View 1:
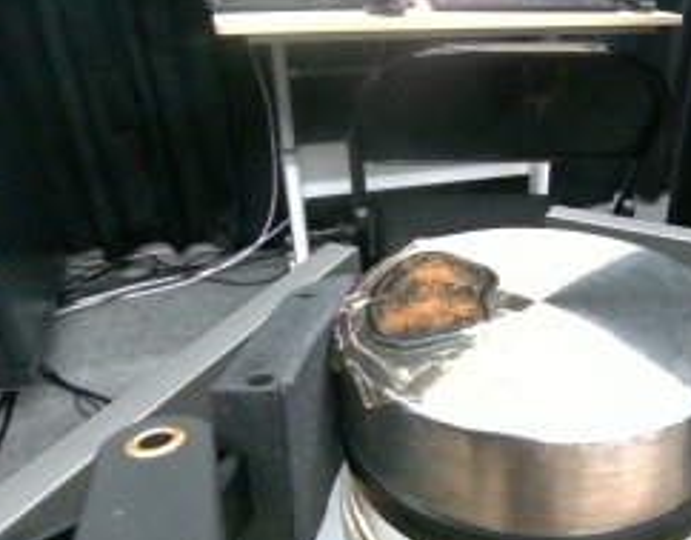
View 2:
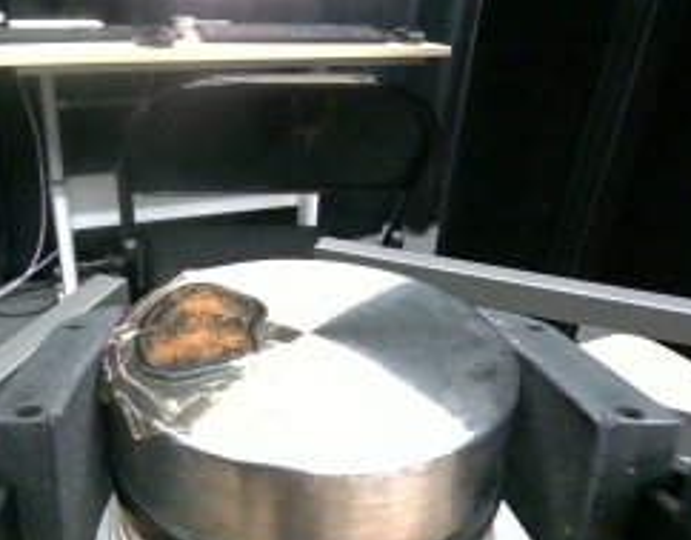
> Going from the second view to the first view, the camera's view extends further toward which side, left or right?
left
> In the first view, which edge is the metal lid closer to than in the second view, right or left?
right
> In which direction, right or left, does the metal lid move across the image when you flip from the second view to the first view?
right
